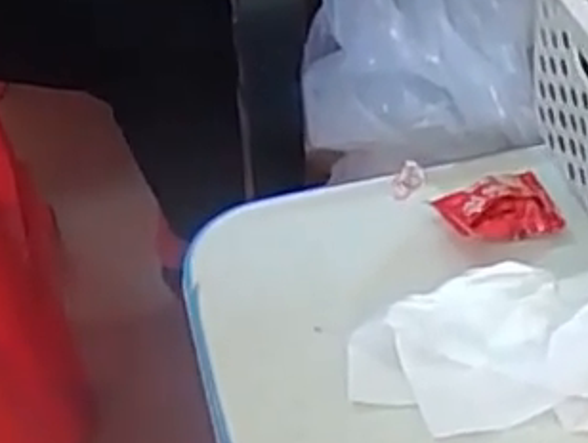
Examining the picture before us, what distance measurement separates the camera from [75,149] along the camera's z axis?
1.444 meters

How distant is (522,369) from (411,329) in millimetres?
46

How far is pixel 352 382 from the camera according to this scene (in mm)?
443

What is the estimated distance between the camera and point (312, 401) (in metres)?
0.444

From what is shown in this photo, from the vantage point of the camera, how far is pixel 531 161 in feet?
1.760

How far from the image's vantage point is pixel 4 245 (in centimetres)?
103.6

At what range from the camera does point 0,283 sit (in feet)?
3.384

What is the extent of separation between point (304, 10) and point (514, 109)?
0.477 feet

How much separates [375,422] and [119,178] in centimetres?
105.3

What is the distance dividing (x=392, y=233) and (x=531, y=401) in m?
0.114

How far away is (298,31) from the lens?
0.640m

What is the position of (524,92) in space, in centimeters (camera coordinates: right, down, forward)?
(11.7, -6.6, 55.9)

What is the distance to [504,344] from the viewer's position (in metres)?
0.434

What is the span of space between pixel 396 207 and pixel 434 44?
9.3 cm

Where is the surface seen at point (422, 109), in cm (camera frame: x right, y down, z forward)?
(6.7, -5.8, 57.8)

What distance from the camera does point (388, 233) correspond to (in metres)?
0.508

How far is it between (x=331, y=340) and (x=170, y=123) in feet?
1.691

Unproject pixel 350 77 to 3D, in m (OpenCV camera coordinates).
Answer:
(0.030, -0.077, 0.592)
